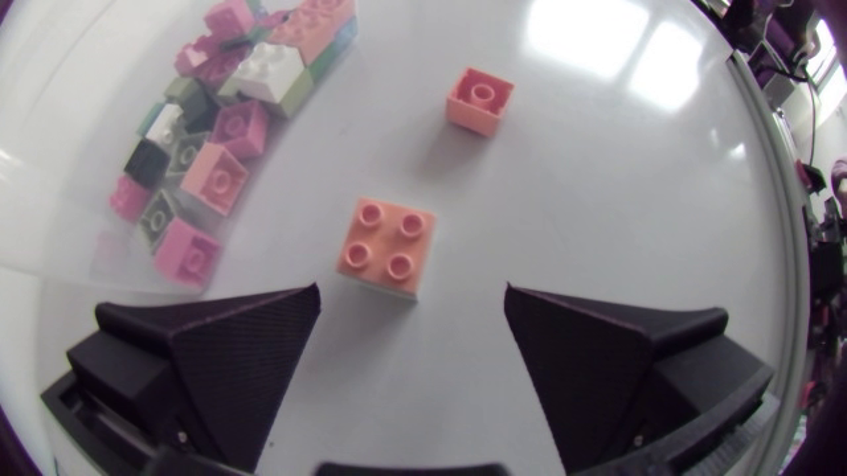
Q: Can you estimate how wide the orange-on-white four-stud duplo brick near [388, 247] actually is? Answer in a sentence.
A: To fit around the orange-on-white four-stud duplo brick near [388, 247], the fingers should spread 0.031 meters.
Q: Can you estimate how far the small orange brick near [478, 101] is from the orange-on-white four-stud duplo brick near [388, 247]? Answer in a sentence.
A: Between the orange-on-white four-stud duplo brick near [388, 247] and the small orange brick near [478, 101], the distance is 0.100 meters.
